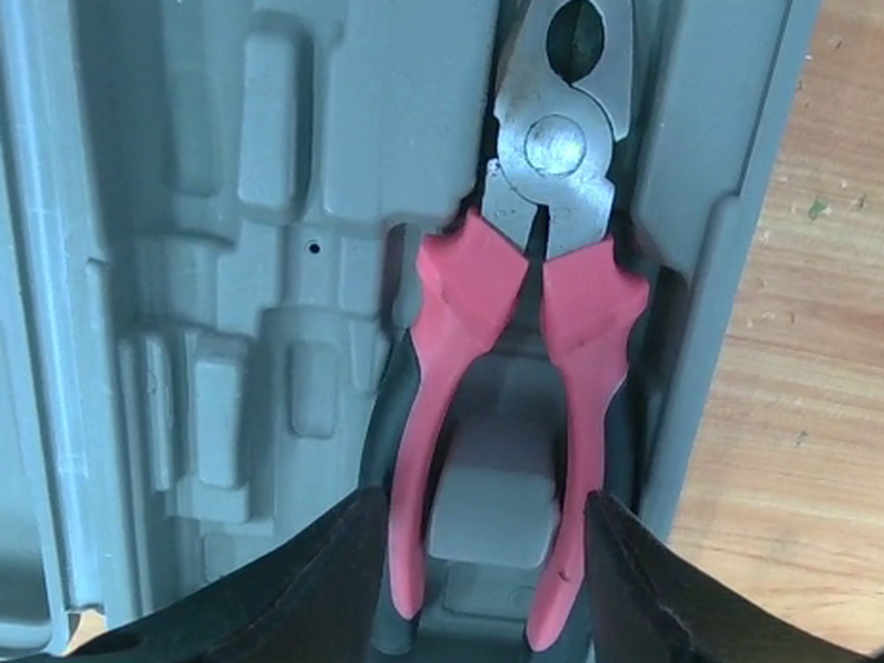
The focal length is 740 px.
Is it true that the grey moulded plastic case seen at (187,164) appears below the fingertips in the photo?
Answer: no
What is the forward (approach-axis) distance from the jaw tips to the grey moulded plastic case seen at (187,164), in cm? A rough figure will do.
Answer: 5
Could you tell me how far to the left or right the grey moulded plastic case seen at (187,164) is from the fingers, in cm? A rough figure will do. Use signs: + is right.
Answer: -6
